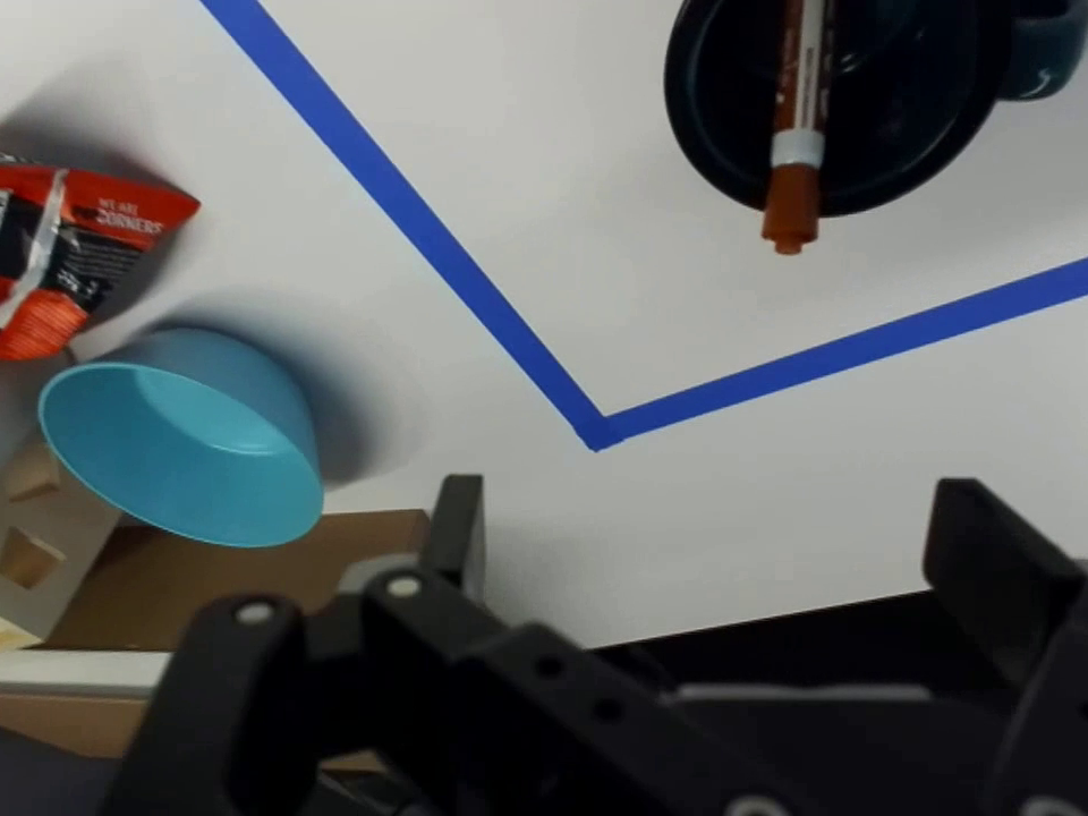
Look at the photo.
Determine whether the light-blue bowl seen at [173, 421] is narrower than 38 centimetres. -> yep
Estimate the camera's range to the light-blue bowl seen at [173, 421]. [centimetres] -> 59.2 centimetres
